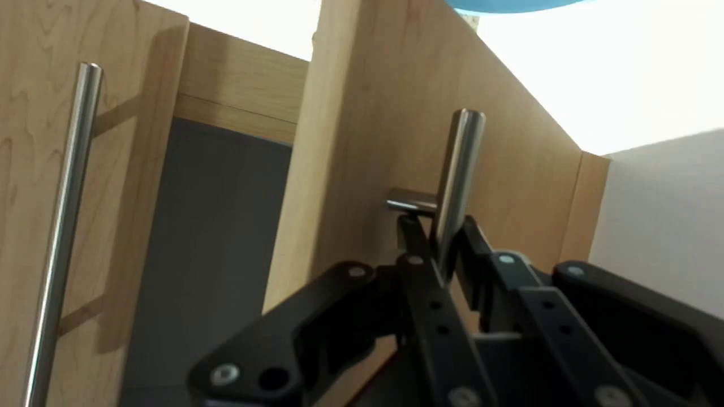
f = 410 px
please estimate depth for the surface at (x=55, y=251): The photo places the surface at (x=55, y=251) at a depth of 23.9 cm.
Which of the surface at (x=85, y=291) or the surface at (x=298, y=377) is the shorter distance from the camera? Between the surface at (x=85, y=291) and the surface at (x=298, y=377), the one more in the foreground is the surface at (x=298, y=377).
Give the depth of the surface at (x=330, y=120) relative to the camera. The estimated depth of the surface at (x=330, y=120) from the camera is 15.0 cm.
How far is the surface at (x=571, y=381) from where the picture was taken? In camera coordinates, the surface at (x=571, y=381) has a depth of 7.3 cm.
